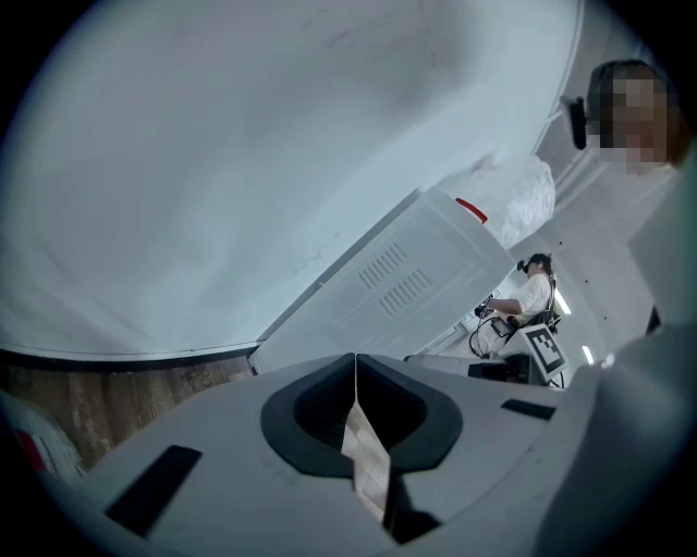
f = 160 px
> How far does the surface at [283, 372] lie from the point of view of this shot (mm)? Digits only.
79
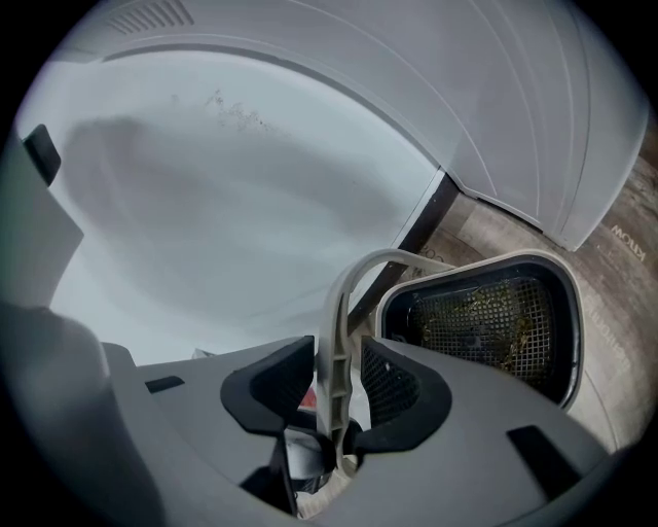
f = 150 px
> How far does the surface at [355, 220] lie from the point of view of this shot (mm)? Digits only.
277
